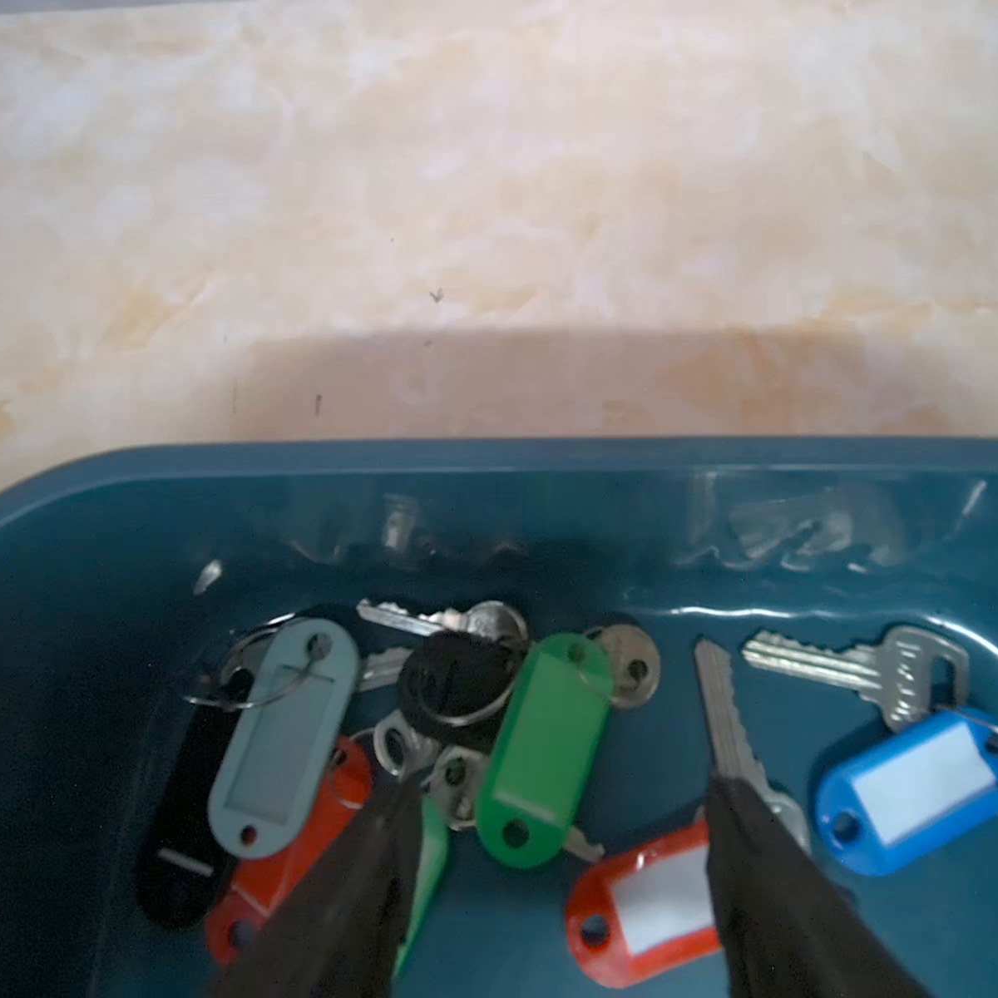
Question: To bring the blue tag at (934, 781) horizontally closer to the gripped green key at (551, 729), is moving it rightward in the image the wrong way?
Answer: yes

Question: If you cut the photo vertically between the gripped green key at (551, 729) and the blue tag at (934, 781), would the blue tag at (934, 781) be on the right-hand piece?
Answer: yes

